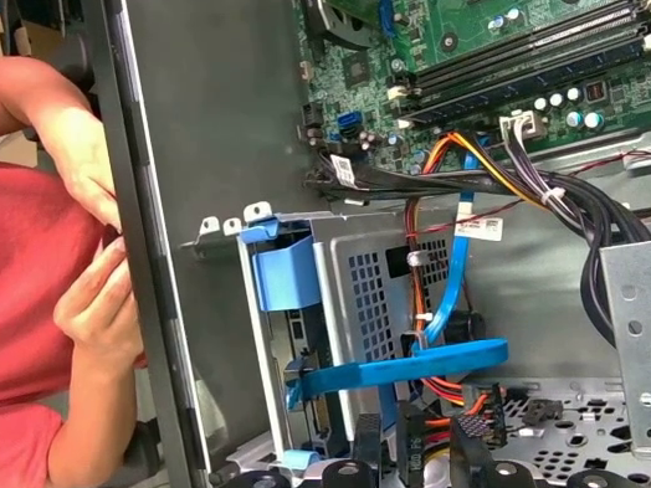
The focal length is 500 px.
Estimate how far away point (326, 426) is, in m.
0.22
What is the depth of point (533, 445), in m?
0.25
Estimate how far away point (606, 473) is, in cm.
11.0
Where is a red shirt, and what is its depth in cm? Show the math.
Location: (45, 237)
Edge pixels: (47, 174), (47, 478)
Size in pixels = 478 - 174 = 304 px
True size: about 40.5 cm
Depth = focal length * true size / size in pixels = 500 * 40.5 / 304 = 66.6 cm
